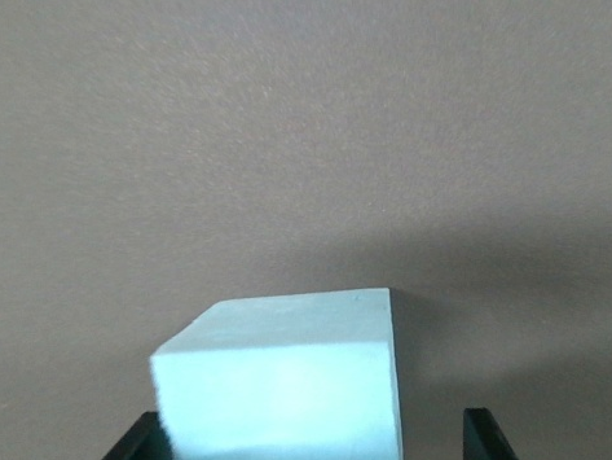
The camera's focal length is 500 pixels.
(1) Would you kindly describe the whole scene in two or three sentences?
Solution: A pale blue block sits on a plain grey-brown surface near the bottom of the view. The dark tips of a gripper are visible at the bottom edge, on either side of the block. Soft shadows fall across the surface to the right.
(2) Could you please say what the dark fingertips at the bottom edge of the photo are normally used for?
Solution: They are normally used for grasping and holding objects.
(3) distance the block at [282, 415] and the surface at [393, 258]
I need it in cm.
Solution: 7.7
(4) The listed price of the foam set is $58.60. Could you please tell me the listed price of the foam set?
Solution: It is $58.60.
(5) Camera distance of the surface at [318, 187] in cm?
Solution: 18.1
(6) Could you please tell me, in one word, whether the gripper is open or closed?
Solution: Open
